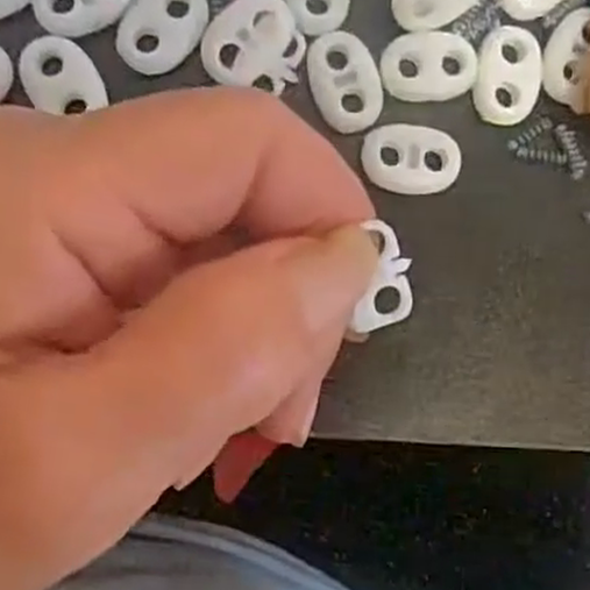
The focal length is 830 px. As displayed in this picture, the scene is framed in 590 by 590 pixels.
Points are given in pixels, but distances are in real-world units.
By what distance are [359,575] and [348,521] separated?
29mm

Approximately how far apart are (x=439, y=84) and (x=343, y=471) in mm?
284

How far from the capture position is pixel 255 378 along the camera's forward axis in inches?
4.72

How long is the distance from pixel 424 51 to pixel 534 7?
0.029m

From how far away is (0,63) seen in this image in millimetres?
181

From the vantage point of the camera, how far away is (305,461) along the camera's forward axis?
0.427 m

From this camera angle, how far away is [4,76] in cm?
18.1

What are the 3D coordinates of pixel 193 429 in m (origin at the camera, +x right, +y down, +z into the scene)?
(-0.014, 0.019, 0.117)

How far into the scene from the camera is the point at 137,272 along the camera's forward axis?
0.122m

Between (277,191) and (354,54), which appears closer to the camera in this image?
(277,191)

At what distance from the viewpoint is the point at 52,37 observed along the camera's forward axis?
18.1 centimetres

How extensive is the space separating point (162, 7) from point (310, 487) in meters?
0.296

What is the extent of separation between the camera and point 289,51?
0.186 m

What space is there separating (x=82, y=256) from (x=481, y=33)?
0.393 feet

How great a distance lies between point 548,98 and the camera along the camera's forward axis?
0.634 ft

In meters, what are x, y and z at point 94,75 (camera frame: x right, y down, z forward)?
(-0.043, -0.048, 0.183)

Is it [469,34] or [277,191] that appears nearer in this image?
[277,191]

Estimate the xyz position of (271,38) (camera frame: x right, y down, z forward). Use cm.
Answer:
(-0.5, -5.7, 18.5)

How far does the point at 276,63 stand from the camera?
0.187 m

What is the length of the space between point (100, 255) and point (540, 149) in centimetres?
12.0

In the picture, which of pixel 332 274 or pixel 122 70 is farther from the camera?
pixel 122 70
